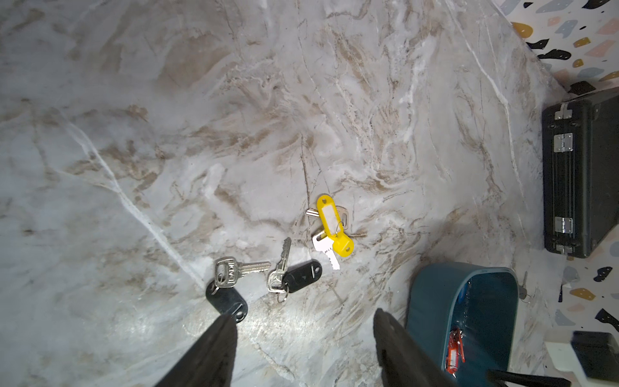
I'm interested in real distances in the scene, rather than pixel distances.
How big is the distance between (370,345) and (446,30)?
421mm

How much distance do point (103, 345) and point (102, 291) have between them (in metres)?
0.041

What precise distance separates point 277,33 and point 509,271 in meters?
0.405

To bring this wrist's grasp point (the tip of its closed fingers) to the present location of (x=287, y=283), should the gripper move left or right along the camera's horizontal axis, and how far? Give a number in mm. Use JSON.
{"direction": "left", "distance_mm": 20}

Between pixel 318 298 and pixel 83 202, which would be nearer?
pixel 83 202

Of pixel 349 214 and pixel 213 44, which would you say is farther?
pixel 349 214

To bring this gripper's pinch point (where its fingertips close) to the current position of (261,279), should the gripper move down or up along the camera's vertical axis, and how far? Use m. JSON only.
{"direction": "down", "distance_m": 0.024}

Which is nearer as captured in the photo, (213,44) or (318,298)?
(213,44)

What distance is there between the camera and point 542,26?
15.31 inches

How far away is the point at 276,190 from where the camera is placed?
22.0 centimetres

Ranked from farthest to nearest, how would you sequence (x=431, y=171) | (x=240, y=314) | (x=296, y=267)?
(x=431, y=171), (x=296, y=267), (x=240, y=314)

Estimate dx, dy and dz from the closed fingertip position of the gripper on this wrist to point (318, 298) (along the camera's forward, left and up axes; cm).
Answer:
(15.6, -1.4, -5.4)

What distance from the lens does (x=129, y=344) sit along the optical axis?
17.8cm

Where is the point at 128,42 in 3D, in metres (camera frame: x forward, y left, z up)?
(0.164, 0.134, 0.112)

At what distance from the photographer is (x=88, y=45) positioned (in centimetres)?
15.5

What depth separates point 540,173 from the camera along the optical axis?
45.9 centimetres

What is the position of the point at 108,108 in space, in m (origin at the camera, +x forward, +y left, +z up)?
(0.162, 0.147, 0.065)

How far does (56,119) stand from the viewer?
15.1 centimetres

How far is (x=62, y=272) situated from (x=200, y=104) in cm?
15.6

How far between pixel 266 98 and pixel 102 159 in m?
0.139

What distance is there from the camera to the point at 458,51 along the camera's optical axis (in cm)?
32.1

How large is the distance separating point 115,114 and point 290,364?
0.900 ft

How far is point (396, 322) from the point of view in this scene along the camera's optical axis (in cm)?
8.4

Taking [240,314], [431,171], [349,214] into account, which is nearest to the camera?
[240,314]

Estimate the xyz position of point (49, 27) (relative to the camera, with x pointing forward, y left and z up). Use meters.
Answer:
(0.146, 0.172, 0.110)

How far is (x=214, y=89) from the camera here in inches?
7.49

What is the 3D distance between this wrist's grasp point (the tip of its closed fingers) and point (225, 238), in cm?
13.3
